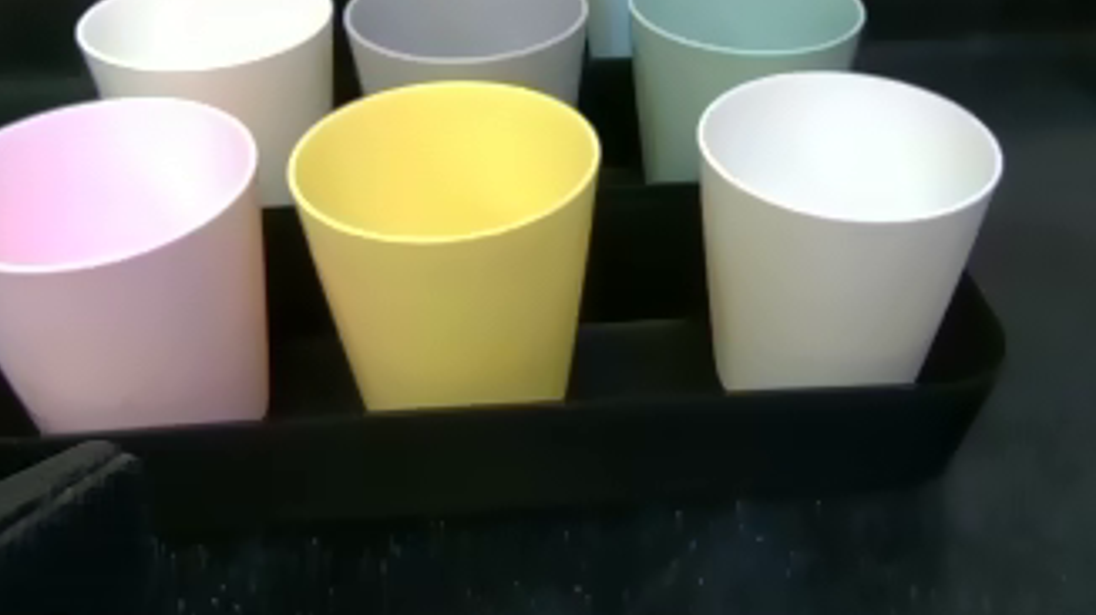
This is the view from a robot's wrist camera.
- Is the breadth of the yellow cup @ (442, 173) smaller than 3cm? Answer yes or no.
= No.
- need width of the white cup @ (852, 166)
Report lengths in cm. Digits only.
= 6.6
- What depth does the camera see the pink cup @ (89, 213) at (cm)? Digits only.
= 28.1
